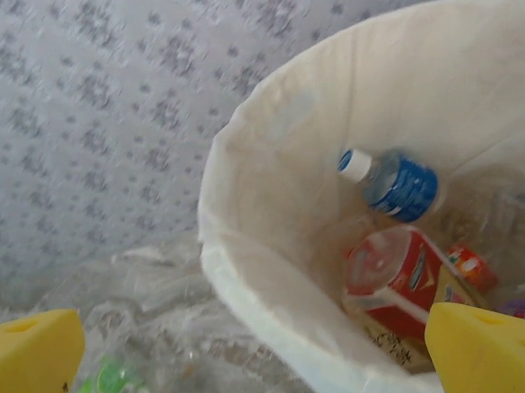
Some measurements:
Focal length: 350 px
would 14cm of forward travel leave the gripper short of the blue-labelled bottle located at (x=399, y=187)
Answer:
Yes.
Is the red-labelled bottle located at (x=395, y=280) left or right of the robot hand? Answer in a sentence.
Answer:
Aligning the TCP with the red-labelled bottle located at (x=395, y=280) requires a shift to the right.
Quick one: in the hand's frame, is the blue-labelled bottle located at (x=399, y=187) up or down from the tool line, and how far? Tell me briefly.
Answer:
Shift 6.8cm down.
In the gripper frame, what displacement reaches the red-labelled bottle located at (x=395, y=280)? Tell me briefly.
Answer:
It's 10.5cm right, 9.6cm down and 13.2cm forward in the gripper's frame.
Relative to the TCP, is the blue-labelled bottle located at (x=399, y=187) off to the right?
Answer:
Yes.
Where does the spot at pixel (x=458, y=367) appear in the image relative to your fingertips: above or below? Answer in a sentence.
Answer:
The spot at pixel (x=458, y=367) appears below the fingertips in the image.
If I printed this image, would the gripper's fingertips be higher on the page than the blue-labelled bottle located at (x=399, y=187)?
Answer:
No.
